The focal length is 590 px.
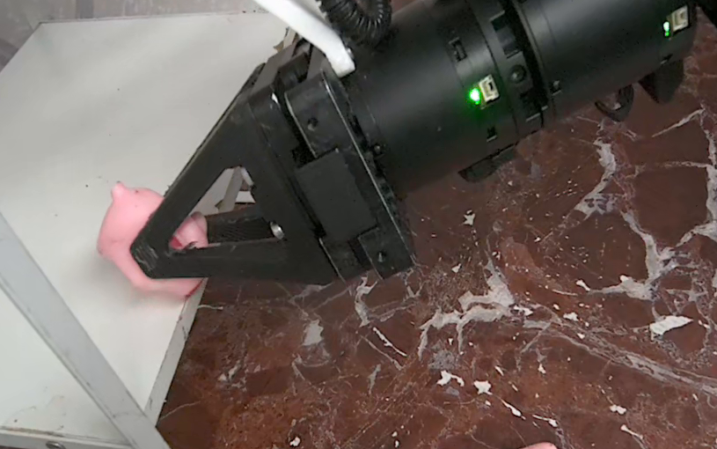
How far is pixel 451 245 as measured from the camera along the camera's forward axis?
47.2cm

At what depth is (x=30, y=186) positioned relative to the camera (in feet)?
1.03

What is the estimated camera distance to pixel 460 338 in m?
0.42

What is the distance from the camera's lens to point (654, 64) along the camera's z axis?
0.649 ft

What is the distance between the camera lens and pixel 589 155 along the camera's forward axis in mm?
520

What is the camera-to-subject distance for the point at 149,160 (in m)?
0.32

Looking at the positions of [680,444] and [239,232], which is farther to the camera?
[680,444]

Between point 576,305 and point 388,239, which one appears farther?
point 576,305

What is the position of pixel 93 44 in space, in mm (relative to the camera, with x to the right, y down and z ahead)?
(-184, -115, 406)

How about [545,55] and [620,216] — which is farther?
[620,216]

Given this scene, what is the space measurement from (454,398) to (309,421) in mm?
97

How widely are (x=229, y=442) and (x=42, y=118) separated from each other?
0.736 feet

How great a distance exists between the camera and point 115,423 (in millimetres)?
195

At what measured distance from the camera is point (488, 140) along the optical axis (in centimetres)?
20.3

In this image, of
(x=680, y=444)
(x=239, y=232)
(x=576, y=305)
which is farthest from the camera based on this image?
(x=576, y=305)

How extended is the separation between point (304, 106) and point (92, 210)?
6.94 inches

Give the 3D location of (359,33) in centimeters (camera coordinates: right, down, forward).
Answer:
(0.0, -5.4, 18.6)

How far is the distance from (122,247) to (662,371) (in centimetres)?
33.7

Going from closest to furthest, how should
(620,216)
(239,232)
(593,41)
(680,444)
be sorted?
(593,41)
(239,232)
(680,444)
(620,216)

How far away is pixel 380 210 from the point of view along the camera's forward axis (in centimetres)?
18.6

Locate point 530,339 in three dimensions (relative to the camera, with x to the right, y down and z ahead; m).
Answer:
(0.117, 0.075, 0.411)

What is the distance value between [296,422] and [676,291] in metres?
0.28

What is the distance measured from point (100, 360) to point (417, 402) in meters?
0.25
